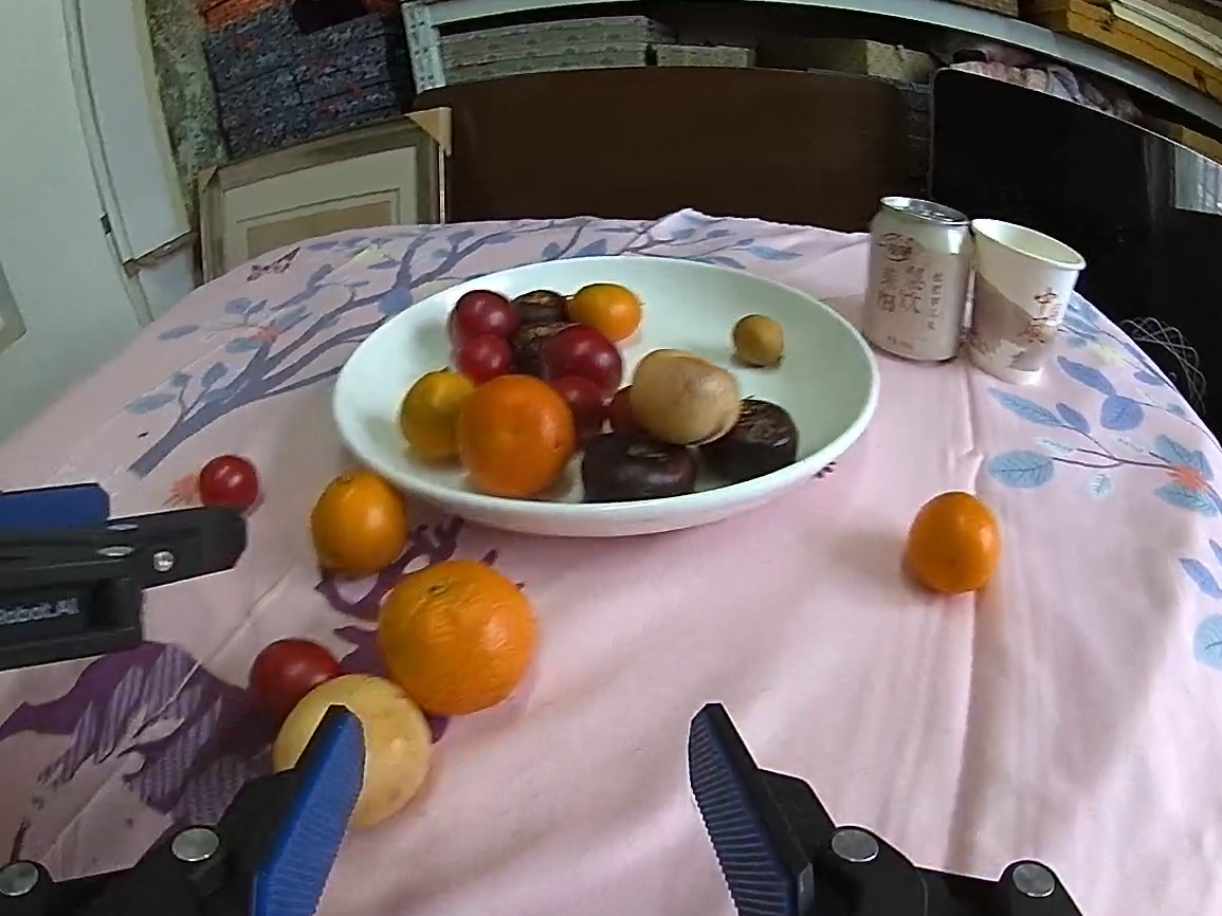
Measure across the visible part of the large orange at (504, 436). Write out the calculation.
Actual size ≈ 4.4 cm
Endpoints: (457, 436), (575, 436)
Apparent size = 575 − 457 = 118 px
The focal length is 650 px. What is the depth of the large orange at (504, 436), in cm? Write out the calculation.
Depth = focal length × actual size / apparent size = 650 × 4.4 / 118 = 24.2 cm
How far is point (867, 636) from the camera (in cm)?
19.8
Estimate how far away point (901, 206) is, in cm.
29.3
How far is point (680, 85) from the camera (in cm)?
87.3
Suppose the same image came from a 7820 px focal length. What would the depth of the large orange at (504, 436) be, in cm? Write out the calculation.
Depth = focal length × actual size / apparent size = 7820 × 4.4 / 118 = 291.6 cm
